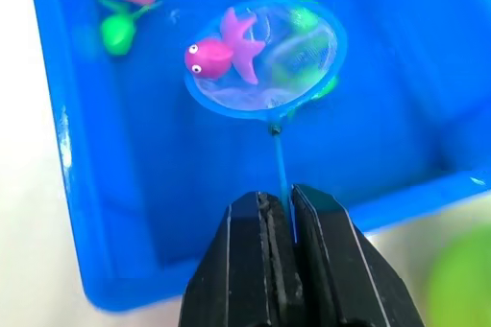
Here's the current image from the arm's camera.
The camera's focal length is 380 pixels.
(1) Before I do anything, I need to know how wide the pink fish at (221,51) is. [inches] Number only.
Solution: 0.9
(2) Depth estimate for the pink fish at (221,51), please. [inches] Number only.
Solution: 6.9
